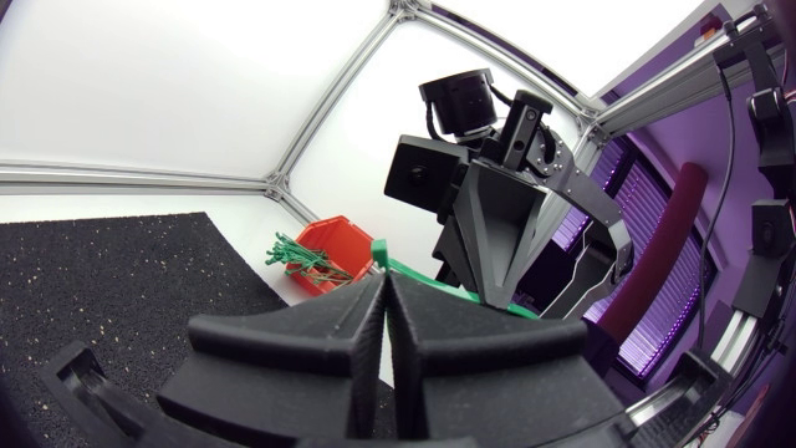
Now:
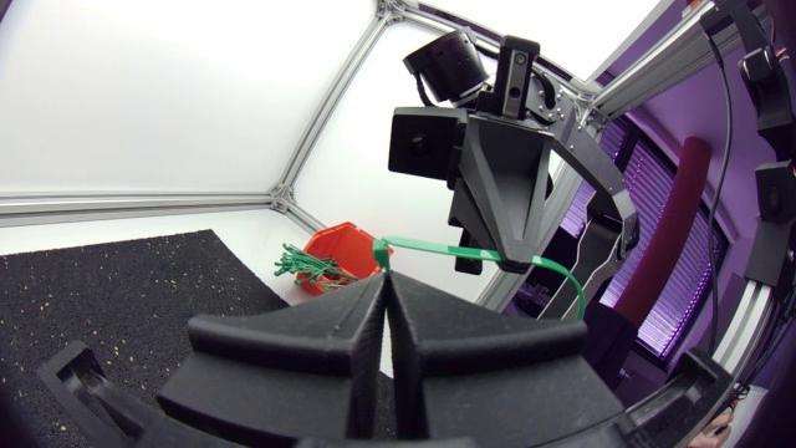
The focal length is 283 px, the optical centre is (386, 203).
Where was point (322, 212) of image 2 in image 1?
[316, 203]
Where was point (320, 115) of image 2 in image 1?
[322, 106]
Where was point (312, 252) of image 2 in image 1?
[304, 243]
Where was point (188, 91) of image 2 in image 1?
[193, 71]
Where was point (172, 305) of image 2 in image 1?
[160, 287]
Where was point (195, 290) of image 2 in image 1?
[185, 273]
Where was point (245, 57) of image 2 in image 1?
[254, 42]
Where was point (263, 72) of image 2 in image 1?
[270, 58]
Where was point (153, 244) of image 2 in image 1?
[145, 223]
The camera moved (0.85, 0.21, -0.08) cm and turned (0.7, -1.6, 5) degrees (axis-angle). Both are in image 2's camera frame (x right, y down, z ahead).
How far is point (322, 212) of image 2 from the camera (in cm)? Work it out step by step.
Match in image 1: (316, 203)
Lens distortion: small
Without the rotation = (316, 203) rotated by (-0.7, 1.6, -5) degrees = (325, 212)
Parallax in x = 325 - 322 = 3 px, too small to triangulate
Depth ≈ 86.7 cm
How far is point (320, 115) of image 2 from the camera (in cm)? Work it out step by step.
Match in image 1: (322, 106)
Lens distortion: small
Without the rotation = (322, 106) rotated by (-0.7, 1.6, -5) degrees = (323, 116)
Parallax in x = 323 - 320 = 3 px, too small to triangulate
Depth ≈ 83.4 cm
